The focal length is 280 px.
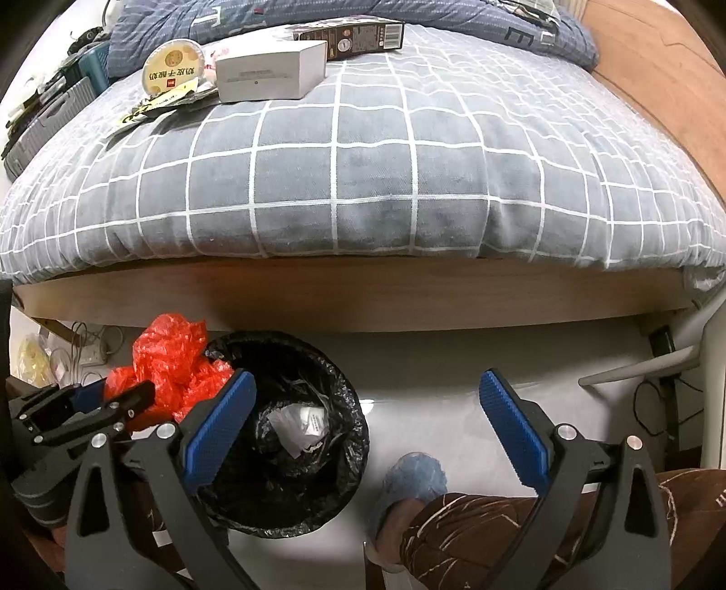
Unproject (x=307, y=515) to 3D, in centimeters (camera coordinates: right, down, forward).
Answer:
(-7.5, 26.4, 25.3)

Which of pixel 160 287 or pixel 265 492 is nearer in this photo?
pixel 160 287

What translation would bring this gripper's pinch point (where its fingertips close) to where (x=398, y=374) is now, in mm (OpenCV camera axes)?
(61, 134, 460)

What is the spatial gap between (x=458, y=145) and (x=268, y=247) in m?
0.14

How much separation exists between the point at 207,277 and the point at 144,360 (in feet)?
0.36

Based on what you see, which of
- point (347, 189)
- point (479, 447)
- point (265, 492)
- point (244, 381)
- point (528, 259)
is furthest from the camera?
point (479, 447)

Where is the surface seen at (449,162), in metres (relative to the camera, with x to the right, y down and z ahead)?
(0.049, -0.082, 0.152)

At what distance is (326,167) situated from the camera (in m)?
0.15

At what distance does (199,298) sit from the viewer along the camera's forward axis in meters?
0.27

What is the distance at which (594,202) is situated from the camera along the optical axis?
0.16 metres

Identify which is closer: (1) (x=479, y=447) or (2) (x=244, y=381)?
(2) (x=244, y=381)

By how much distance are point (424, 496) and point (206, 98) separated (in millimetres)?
624

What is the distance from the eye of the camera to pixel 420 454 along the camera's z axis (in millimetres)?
488

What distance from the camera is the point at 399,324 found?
34.7 centimetres

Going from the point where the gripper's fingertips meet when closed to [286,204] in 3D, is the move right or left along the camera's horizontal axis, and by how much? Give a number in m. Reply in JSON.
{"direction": "left", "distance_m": 0.050}

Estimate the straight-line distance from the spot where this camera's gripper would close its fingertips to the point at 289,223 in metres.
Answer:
0.10

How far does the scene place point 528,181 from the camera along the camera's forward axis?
0.510ft

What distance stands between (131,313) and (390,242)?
1.289 feet

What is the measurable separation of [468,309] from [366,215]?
20.6 cm

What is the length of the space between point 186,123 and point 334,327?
281mm

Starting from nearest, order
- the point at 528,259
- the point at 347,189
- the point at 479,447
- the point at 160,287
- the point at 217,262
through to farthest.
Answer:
1. the point at 347,189
2. the point at 528,259
3. the point at 217,262
4. the point at 160,287
5. the point at 479,447

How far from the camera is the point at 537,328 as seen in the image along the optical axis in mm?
649

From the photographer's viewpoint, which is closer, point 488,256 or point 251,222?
point 251,222

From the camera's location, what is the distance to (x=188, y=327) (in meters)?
0.17

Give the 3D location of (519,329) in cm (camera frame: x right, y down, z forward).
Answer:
(38.7, 8.6, 64.7)

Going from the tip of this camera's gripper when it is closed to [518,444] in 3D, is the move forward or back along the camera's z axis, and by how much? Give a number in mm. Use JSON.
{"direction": "back", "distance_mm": 59}

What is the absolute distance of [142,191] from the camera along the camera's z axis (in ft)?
0.46
